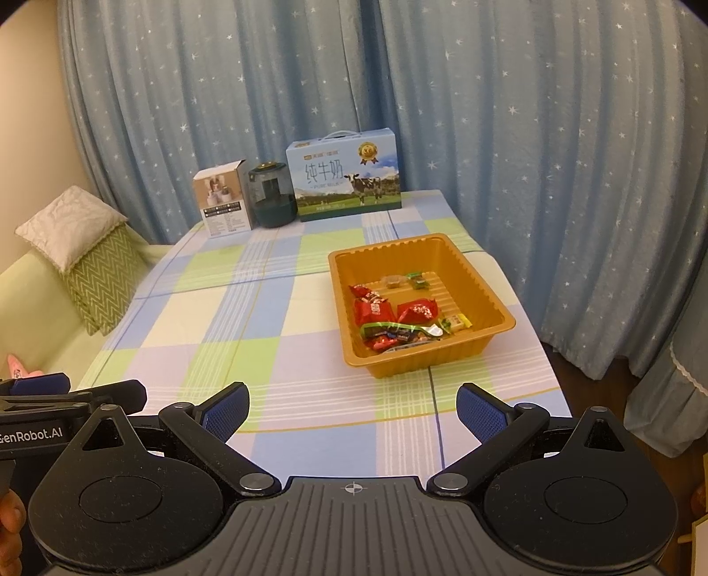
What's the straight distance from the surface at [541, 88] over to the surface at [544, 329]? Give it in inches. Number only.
39.1
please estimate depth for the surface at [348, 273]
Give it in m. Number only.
0.585
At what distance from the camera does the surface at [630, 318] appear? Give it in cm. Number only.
89.9
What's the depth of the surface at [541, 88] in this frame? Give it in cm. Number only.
67.1
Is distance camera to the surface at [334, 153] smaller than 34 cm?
no
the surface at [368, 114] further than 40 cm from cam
yes
